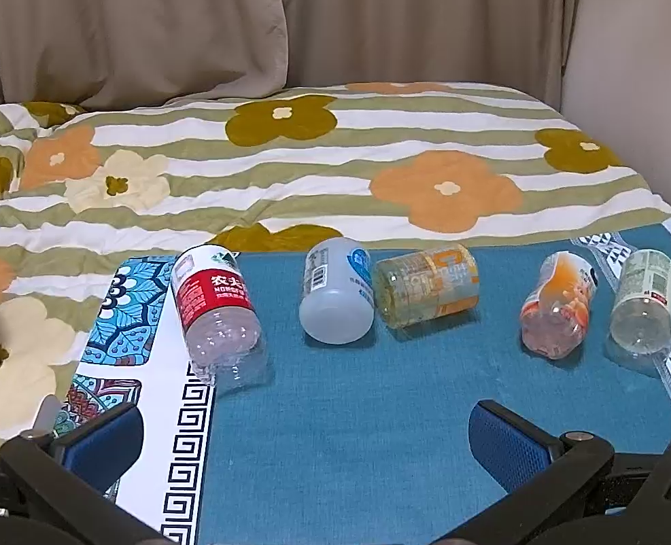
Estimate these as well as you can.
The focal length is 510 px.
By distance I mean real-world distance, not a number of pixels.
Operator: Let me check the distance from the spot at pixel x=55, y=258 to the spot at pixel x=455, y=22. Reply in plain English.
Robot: The distance separating the spot at pixel x=55, y=258 and the spot at pixel x=455, y=22 is roughly 127.9cm.
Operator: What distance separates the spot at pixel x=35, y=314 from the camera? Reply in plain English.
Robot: Looking through the camera, the spot at pixel x=35, y=314 is about 72.1cm away.
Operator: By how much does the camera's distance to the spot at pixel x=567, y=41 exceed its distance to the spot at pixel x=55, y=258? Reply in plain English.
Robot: The depth of the spot at pixel x=567, y=41 exceeds that of the spot at pixel x=55, y=258 by 50.8cm.
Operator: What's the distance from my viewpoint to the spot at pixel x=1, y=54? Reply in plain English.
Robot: From where the picture was taken, the spot at pixel x=1, y=54 is about 119.4cm away.
